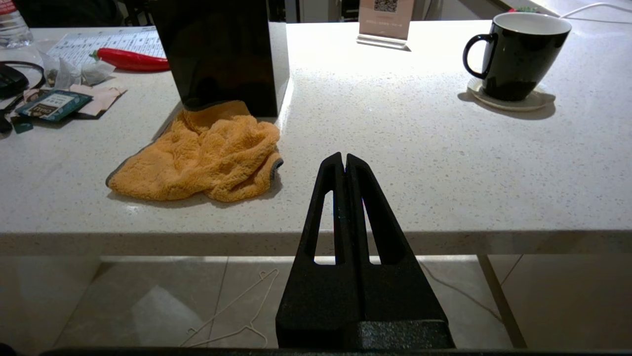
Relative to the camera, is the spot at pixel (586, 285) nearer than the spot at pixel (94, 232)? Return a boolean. False
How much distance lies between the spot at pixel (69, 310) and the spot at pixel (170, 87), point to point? 42.3 in
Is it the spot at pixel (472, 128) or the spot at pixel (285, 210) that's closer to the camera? Closer: the spot at pixel (285, 210)
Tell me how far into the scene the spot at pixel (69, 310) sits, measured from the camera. Its depth is about 44.7 in.
